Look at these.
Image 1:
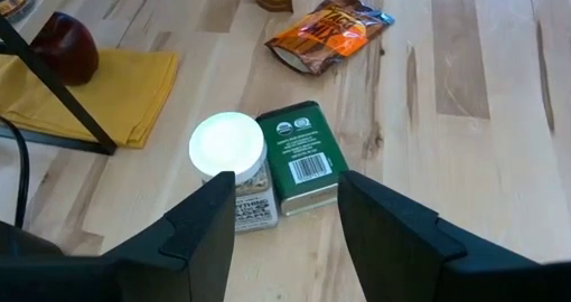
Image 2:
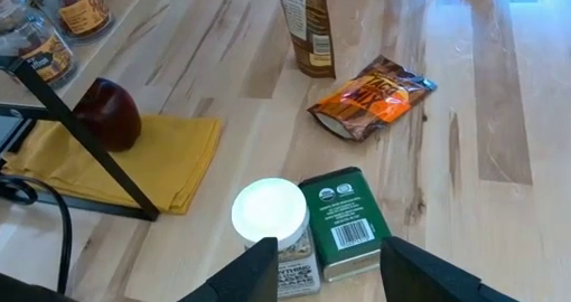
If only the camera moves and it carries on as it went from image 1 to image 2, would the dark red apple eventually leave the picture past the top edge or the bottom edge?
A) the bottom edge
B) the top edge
A
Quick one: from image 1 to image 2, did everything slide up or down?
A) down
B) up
A
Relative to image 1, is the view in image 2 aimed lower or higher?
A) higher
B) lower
A
